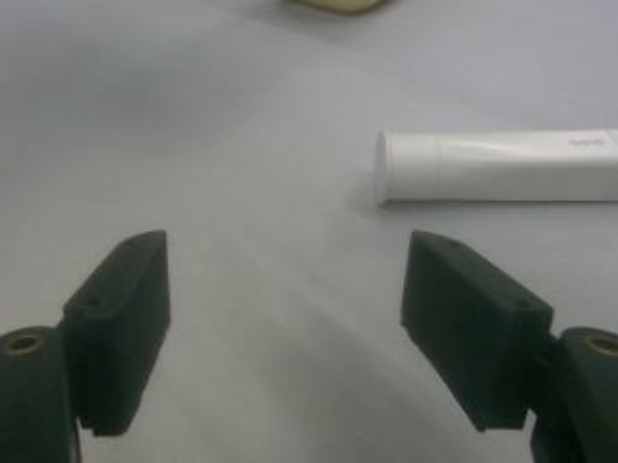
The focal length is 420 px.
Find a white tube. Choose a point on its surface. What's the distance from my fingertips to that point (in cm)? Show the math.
Where the fingertips would meet: pixel (283, 256), depth ≈ 11.2 cm
White tube: pixel (508, 166), depth ≈ 14.3 cm
Ahead = object depth − fingertip depth = 14.3 − 11.2 = 3.1 cm
Right of the fingertips ≈ 8.0 cm
Down from the fingertips ≈ -2.9 cm
Straight-line distance = √(ahead² + right² + down²) = √(3.1² + 8.0² + (-2.9)²) = 9.1 cm
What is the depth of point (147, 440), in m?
0.12
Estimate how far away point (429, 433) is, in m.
0.11
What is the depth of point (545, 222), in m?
0.15
